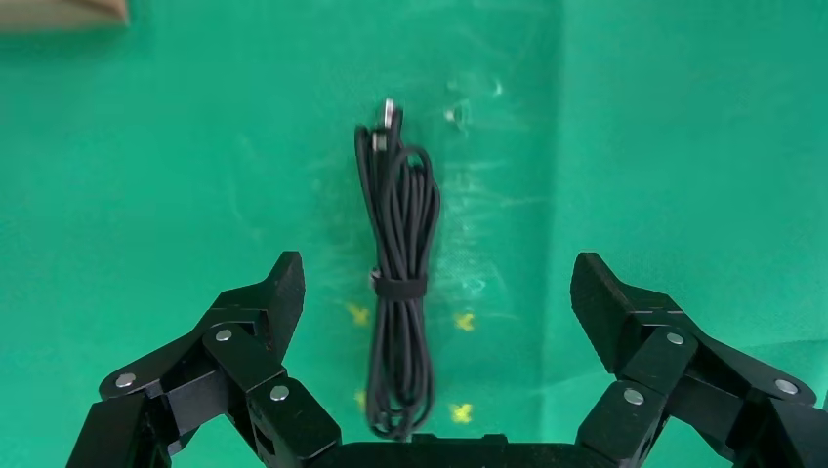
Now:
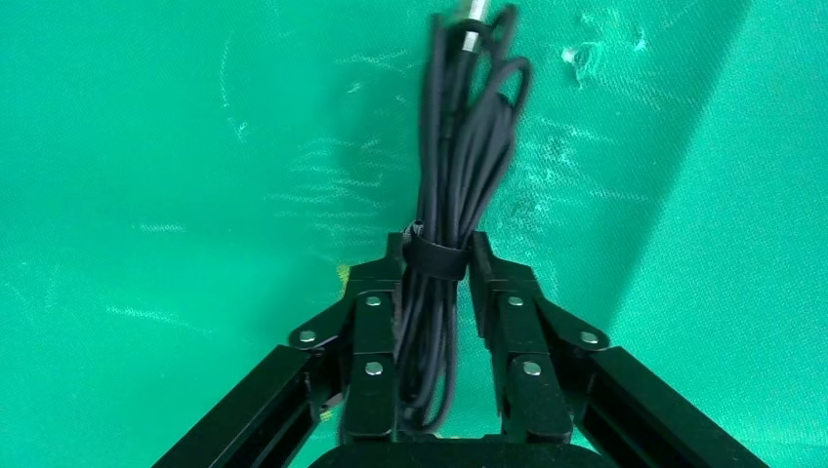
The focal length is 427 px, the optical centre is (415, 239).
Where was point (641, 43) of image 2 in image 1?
[498, 88]
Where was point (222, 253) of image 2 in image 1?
hidden
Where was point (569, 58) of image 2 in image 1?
[450, 117]
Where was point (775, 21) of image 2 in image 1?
[590, 43]
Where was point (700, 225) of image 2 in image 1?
[593, 203]
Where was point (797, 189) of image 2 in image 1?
[659, 154]
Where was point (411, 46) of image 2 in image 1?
[342, 146]
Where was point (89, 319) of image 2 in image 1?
hidden
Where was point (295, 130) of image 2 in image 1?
[288, 223]
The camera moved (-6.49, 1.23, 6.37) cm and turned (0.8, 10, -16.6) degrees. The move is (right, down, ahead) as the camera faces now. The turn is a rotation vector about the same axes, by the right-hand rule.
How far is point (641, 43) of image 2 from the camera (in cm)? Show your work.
Same point in image 1: (498, 88)
Lens distortion: small
Corrected for the turn = (498, 88) rotated by (-0.8, -10, 16.6) degrees = (461, 117)
Parallax in x = 461 − 641 = -180 px
Pixels from centre = 461 − 415 = 46 px
Depth = (focal length × move right − pixels from centre × move ahead) ÷ parallax = (427 × (-6.49) − 46 × 6.37) ÷ (-180) = (-2771.23 − 293.02) ÷ (-180) = -3064.25 ÷ (-180) = 17.0 cm
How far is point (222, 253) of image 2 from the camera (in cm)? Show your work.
Same point in image 1: hidden, so can't triangulate
Depth ≈ 19.4 cm
